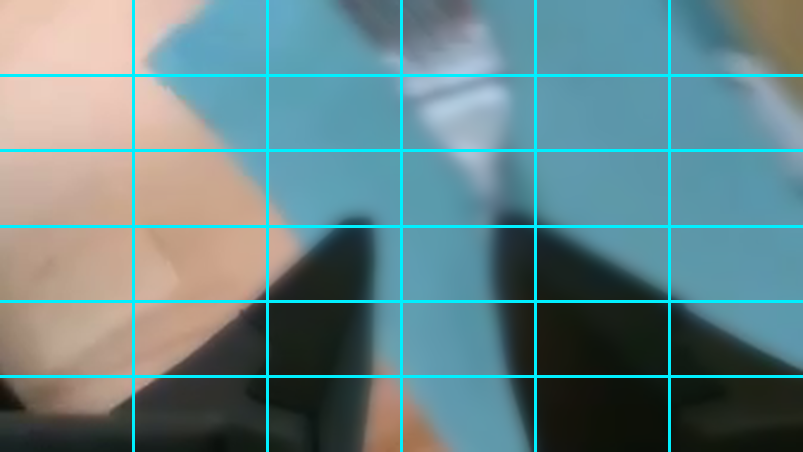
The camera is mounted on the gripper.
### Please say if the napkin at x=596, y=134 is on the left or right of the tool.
right

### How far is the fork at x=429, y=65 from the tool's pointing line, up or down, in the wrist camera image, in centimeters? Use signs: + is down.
-0.4

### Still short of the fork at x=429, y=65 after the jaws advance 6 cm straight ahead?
yep

